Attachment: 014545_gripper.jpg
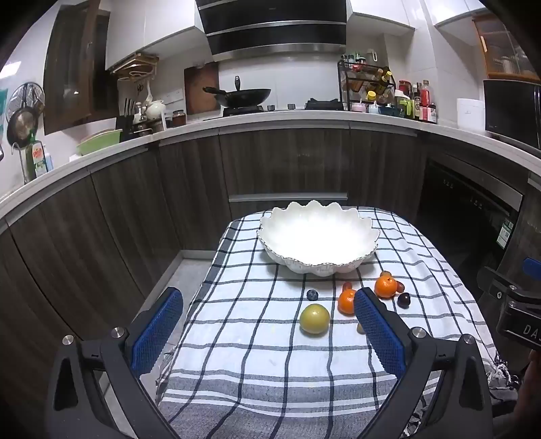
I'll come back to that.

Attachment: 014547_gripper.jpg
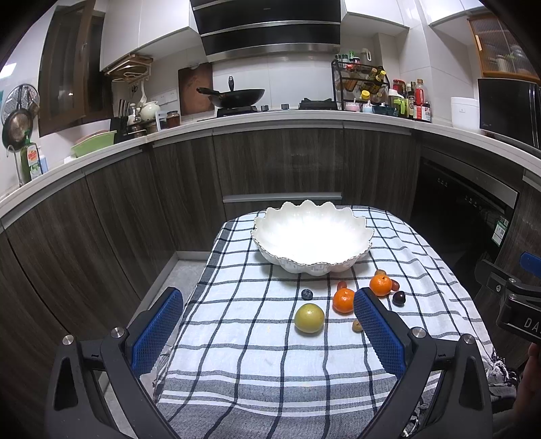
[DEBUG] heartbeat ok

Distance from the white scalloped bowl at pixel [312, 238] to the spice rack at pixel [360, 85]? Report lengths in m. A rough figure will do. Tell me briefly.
Around 1.15 metres.
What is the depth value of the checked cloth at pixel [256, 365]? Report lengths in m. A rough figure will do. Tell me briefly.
Maybe 0.26 metres.
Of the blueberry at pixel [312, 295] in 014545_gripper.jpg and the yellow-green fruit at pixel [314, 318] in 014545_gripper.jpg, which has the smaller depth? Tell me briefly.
Looks like the yellow-green fruit.
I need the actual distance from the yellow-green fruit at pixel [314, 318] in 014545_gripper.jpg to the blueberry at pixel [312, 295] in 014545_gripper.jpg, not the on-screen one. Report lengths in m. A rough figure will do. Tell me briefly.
Approximately 0.08 metres.
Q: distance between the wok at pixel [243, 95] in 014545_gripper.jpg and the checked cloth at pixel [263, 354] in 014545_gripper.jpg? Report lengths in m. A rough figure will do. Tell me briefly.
~1.12 metres
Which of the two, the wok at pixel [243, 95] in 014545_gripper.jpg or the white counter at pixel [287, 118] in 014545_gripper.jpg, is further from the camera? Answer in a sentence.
The wok is the farther one.
